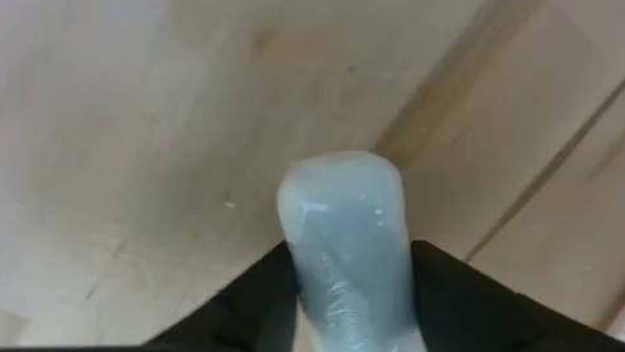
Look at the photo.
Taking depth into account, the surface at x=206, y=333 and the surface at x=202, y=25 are six centimetres apart.
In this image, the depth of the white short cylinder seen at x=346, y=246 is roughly nine centimetres.
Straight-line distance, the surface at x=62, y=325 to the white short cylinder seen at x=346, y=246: seven centimetres.
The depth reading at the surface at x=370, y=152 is ten centimetres.
